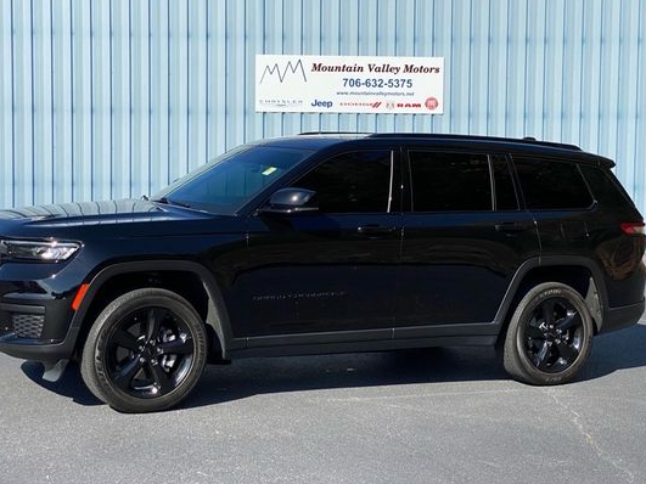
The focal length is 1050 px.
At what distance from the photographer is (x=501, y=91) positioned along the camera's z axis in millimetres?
15633

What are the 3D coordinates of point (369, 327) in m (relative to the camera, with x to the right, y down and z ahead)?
(0.31, 0.57, 6.97)

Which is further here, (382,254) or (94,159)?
(94,159)

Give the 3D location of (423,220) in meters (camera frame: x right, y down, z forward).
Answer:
(0.68, -0.14, 7.12)

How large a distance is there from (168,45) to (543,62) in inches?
218

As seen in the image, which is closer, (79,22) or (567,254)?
(567,254)

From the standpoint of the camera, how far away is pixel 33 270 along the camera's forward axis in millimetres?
6181

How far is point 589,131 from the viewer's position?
621 inches

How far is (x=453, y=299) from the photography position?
7.22m

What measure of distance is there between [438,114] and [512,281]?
332 inches

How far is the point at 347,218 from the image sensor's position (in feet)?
22.6

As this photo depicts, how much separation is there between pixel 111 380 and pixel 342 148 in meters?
2.16

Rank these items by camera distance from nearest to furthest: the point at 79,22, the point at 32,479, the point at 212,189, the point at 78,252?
the point at 32,479, the point at 78,252, the point at 212,189, the point at 79,22

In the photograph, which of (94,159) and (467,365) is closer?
(467,365)

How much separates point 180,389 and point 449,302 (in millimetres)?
1953

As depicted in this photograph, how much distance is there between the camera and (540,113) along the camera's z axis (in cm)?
1571

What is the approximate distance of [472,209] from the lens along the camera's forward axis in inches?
290

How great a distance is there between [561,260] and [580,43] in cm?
894

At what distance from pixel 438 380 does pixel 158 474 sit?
288cm

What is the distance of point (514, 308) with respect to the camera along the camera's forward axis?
7.55 m

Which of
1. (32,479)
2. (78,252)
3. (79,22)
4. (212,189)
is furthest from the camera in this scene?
(79,22)

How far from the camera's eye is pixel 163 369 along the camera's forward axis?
650cm

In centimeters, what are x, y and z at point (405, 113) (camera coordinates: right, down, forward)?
(122, -189, 1548)
